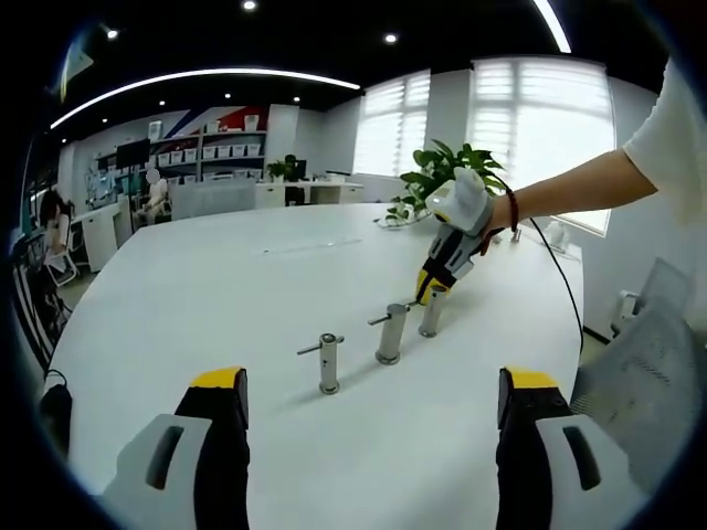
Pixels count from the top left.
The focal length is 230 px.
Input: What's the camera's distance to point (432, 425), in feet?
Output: 0.5 ft
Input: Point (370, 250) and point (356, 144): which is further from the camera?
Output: Point (356, 144)
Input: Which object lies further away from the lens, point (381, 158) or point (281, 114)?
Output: Point (281, 114)
